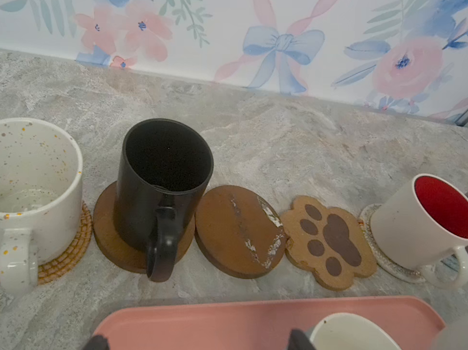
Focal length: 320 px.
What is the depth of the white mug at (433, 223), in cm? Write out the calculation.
True span ≈ 11.0 cm
Endpoints: (407, 268), (455, 187)
Span in pixels = √((455 − 407)² + (268 − 187)²) = 94 px
Distance from the camera = focal length × true span ÷ span in pixels = 320 × 11.0 ÷ 94 = 37.4 cm
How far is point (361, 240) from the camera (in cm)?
41.1
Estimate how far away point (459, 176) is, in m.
0.557
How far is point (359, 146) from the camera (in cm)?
53.9
